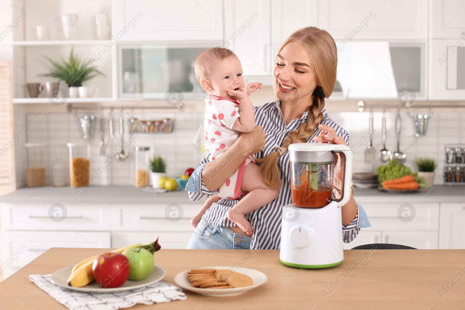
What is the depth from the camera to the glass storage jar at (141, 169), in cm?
311.3
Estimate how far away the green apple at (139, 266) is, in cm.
91.6
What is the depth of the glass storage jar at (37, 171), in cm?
311.9
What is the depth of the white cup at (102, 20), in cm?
297.3
